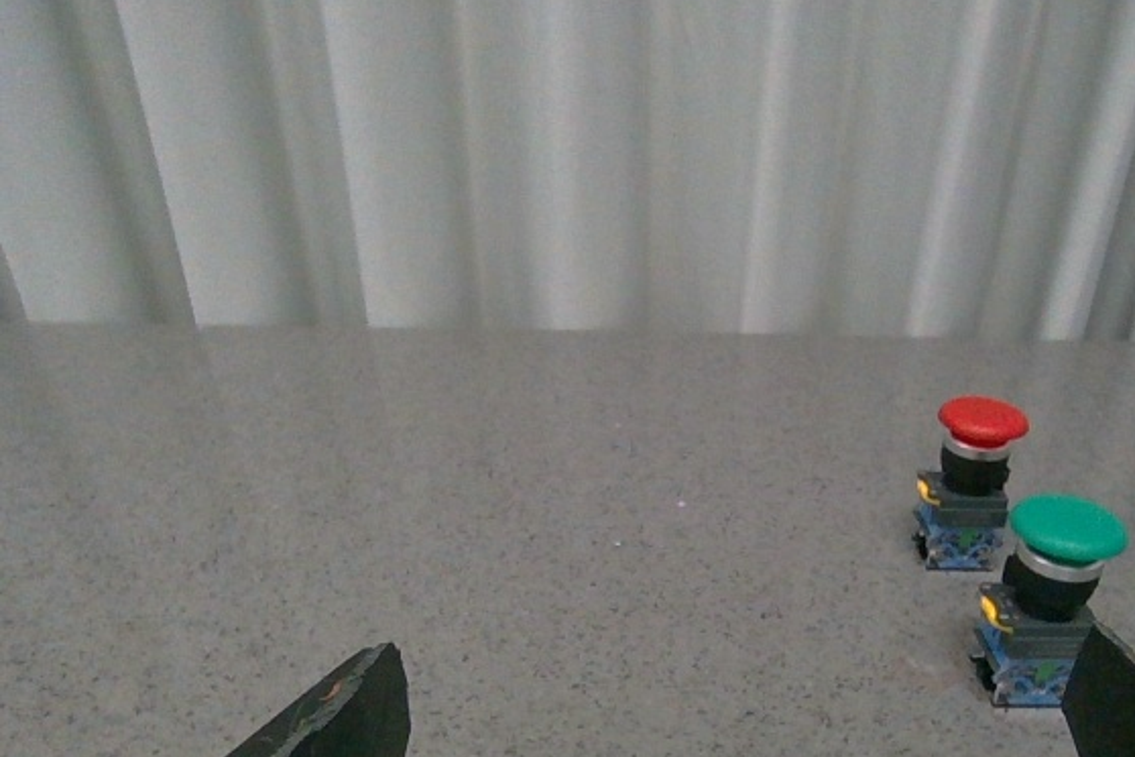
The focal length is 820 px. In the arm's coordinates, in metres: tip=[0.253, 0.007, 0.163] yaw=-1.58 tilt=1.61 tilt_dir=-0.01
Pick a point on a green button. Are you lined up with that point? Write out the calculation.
Green button: at (1048, 603)
Going straight down, the gripper lands: below the image
Gap right in the image ≈ 0.136 m
Gap up in the image ≈ 0.156 m
Image right, in the arm's axes = (cos(yaw), sin(yaw)) = (cos(-1.58), sin(-1.58)) = (-0.009, -1.000)
Image up, in the arm's axes = (-sin(yaw), cos(yaw)) = (1.000, -0.009)
Move = gap right × image right + gap up × image up = 0.136 × (-0.009, -1.000) + 0.156 × (1.000, -0.009) = (0.155, -0.137) m
New position = tip + move = (0.253, 0.007) + (0.155, -0.137) = (0.408, -0.130) m
Length of the move = √(0.155² + (-0.137)²) = 0.207 m
Lined up (within 0.02 m)? 0.207 ≥ 0.02, so no
